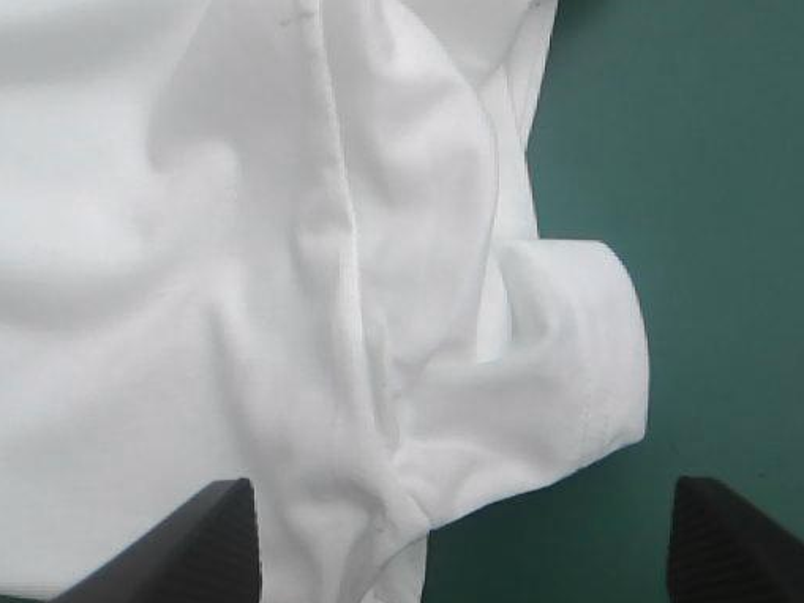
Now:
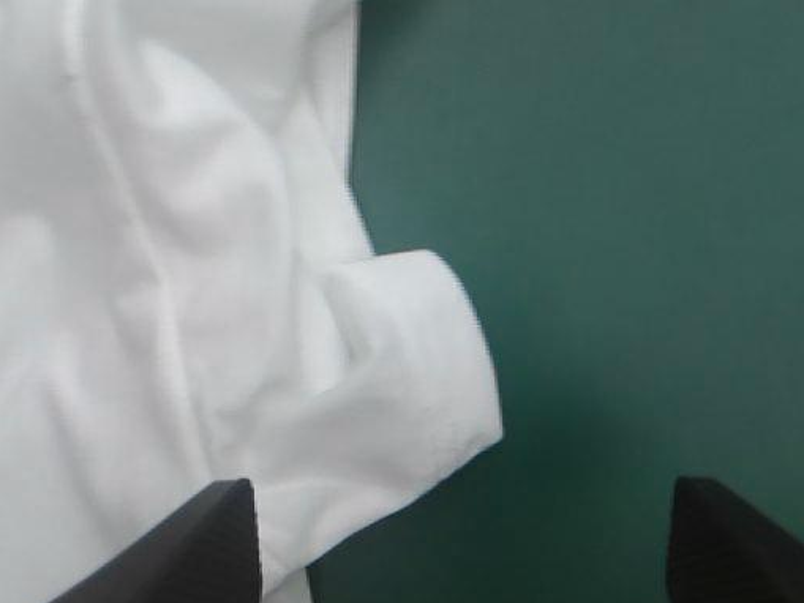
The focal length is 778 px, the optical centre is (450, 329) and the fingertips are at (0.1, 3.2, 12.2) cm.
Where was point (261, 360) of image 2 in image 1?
[446, 319]
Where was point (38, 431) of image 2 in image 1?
[196, 348]
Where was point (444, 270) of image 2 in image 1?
[618, 264]
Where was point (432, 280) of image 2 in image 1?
[606, 271]
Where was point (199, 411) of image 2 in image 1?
[374, 357]
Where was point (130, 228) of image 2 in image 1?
[333, 170]
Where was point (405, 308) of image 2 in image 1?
[581, 293]
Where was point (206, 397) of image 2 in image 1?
[384, 344]
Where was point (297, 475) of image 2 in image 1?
[450, 437]
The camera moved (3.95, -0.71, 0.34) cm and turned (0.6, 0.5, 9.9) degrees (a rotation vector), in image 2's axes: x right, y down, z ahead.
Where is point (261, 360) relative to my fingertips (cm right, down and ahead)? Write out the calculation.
Same point in image 1: (446, 319)
Lens distortion: small
With the camera's turn undone = (446, 319) rotated by (-0.6, -0.5, -9.9) degrees = (438, 329)
Shift in x = 438 - 261 = 177 px
Pixels from centre = 438 - 450 = -12 px
Depth = (focal length * move right - pixels from centre * move ahead) / shift = (778 * 3.95 - (-12) * 0.34) / 177 = (3073.1 - (-4.08)) / 177 = 3077.18 / 177 = 17.4 cm
Right of the camera = (x - centre x) * depth / focal length = (261 - 450) * 17.4 / 778 = -4.2 cm
Down from the camera = (y - centre y) * depth / focal length = (360 - 329) * 17.4 / 778 = 0.7 cm
From the fingertips = (right, down, depth) - fingertips = (-4.2, 0.7, 17.4) - (0.1, 3.2, 12.2) = (-4.3, -2.5, 5.2) cm
Between the fingers? no
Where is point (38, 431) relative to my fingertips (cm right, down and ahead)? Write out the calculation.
Same point in image 1: (196, 348)
Lens distortion: small
With the camera's turn undone = (196, 348) rotated by (-0.6, -0.5, -9.9) degrees = (196, 400)
Shift in x = 196 - 38 = 158 px
Pixels from centre = 196 - 450 = -254 px
Depth = (focal length * move right - pixels from centre * move ahead) / shift = (778 * 3.95 - (-254) * 0.34) / 158 = (3073.1 - (-86.36)) / 158 = 3159.46 / 158 = 20.0 cm
Right of the camera = (x - centre x) * depth / focal length = (38 - 450) * 20.0 / 778 = -10.6 cm
Down from the camera = (y - centre y) * depth / focal length = (431 - 329) * 20.0 / 778 = 2.6 cm
From the fingertips = (right, down, depth) - fingertips = (-10.6, 2.6, 20.0) - (0.1, 3.2, 12.2) = (-10.7, -0.6, 7.8) cm
Between the fingers? no
